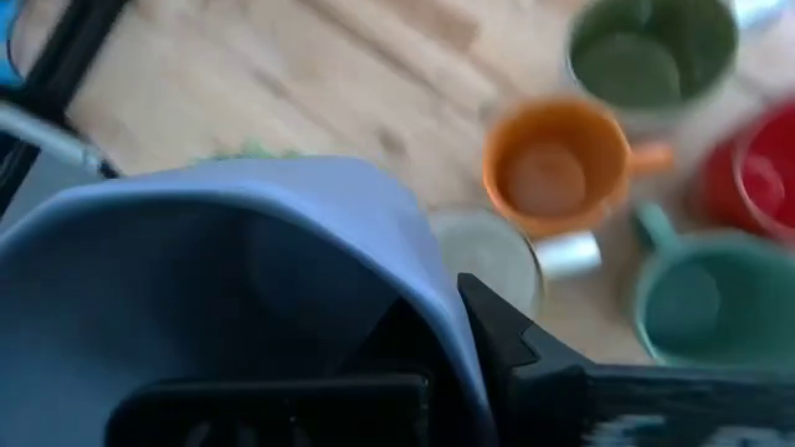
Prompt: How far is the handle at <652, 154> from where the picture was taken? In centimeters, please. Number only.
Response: 24.6

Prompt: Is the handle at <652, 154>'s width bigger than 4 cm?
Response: No.

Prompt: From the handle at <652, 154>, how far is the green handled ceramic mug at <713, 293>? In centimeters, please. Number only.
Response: 13.0

